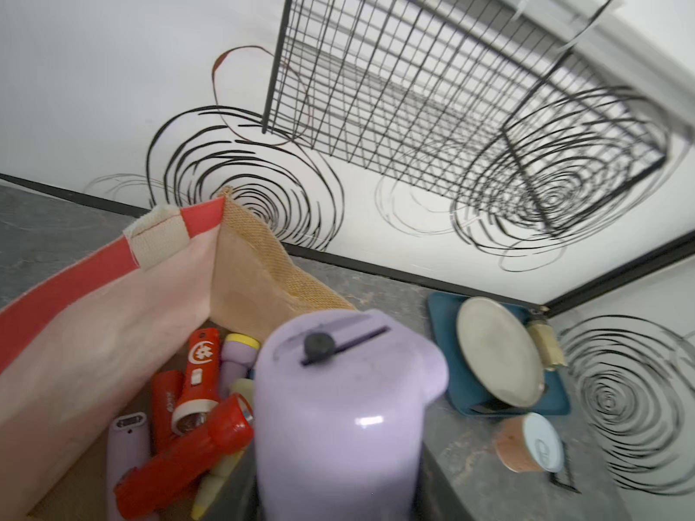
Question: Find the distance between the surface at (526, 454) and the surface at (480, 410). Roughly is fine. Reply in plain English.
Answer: It's about 81mm.

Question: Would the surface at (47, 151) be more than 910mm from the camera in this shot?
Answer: no

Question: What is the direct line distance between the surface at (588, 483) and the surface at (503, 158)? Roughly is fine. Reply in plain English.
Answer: Roughly 564mm.

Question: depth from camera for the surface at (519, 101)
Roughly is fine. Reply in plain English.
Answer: 370mm.

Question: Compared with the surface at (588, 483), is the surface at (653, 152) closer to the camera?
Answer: yes

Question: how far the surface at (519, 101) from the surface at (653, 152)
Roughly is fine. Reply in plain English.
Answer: Around 236mm.

